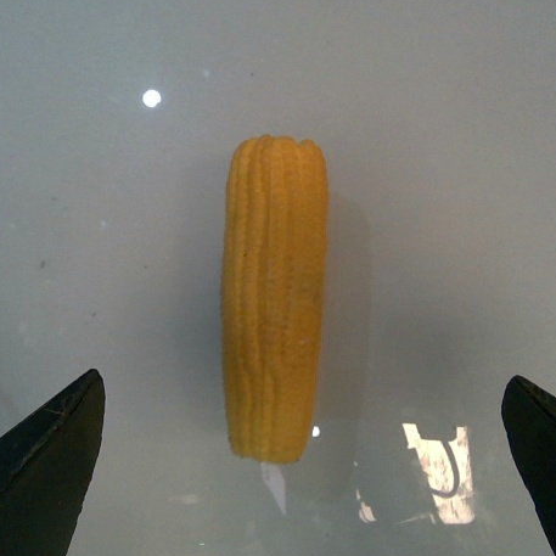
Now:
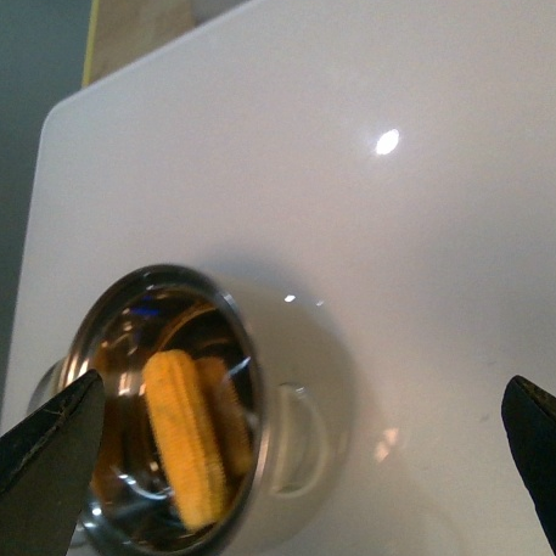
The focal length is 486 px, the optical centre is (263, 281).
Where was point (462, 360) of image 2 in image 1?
[124, 156]
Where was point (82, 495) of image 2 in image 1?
on the gripper
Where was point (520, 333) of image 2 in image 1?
[189, 112]
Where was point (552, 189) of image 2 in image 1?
out of view
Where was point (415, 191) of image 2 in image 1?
out of view
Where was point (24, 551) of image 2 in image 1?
on the gripper
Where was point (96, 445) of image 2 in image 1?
on the gripper
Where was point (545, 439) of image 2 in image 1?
on the gripper
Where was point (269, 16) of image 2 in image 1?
out of view
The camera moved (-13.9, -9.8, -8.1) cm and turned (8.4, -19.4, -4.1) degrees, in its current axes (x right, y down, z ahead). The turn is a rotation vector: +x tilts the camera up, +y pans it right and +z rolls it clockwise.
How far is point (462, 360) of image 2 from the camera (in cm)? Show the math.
Match in image 1: (124, 156)
Lens distortion: small
With the camera's turn undone = (124, 156) rotated by (-8.4, 19.4, 4.1) degrees = (300, 230)
Parallax in x = 300 - 462 = -162 px
Pixels from centre = 300 - 263 = 37 px
Depth = (focal length * move right - pixels from centre * move ahead) / parallax = (486 * (-13.9) - 37 * (-8.1)) / (-162) = (-6755.4 - (-299.7)) / (-162) = -6455.7 / (-162) = 39.9 cm
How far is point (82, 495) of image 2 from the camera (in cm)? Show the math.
Match in image 1: it moves with the camera, so can't triangulate
Depth by eye: about 9.1 cm
